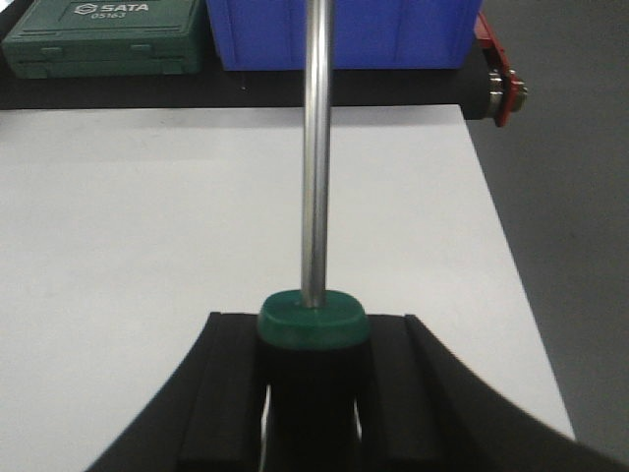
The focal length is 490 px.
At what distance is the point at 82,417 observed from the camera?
0.511 meters

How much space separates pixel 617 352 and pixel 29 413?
1430mm

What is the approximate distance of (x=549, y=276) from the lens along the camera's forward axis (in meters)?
1.546

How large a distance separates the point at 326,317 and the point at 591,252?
1.763 m

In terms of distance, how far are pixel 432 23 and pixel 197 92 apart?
0.432 m

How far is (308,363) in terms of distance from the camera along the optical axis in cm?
9.5

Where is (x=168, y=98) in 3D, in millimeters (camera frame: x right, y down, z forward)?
(-265, -221, 899)

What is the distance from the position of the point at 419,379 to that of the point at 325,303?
0.090 feet

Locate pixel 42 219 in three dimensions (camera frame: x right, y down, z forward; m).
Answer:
(-0.390, 0.001, 0.711)

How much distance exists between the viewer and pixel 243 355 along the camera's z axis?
9.3cm

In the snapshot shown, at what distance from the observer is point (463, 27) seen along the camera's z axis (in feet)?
2.728

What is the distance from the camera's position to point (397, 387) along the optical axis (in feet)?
0.282

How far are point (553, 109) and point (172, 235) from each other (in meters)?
2.007

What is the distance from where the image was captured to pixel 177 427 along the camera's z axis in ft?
0.247

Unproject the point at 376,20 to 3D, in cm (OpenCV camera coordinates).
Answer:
(10.7, -33.5, 82.6)

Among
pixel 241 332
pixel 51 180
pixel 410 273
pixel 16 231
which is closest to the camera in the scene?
pixel 241 332

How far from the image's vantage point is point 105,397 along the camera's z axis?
0.525m

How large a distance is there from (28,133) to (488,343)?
811mm

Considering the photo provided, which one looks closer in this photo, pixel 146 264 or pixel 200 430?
pixel 200 430

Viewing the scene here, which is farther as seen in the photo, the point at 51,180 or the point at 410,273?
the point at 51,180

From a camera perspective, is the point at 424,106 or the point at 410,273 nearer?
the point at 410,273

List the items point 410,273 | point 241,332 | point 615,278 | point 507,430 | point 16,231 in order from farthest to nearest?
point 615,278 → point 16,231 → point 410,273 → point 241,332 → point 507,430

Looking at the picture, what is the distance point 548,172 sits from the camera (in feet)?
6.184
